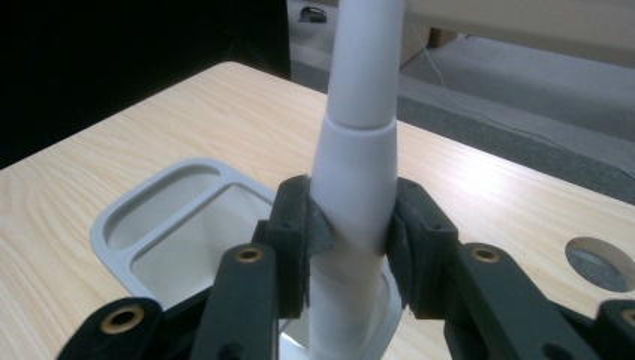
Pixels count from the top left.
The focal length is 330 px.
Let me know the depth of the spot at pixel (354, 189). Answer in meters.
Somewhere near 0.083 m.

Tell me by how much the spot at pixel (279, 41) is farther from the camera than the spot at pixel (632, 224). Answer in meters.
It's 0.877 m deeper.

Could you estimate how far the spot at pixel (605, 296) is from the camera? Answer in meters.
The spot at pixel (605, 296) sits about 0.246 m away.

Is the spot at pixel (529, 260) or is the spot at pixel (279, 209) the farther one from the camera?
I think the spot at pixel (529, 260).

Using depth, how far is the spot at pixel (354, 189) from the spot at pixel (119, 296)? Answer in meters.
Straight line: 0.257 m.

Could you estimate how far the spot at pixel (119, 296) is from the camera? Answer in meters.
0.257 m, roughly.

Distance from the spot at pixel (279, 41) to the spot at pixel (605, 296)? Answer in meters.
1.151 m

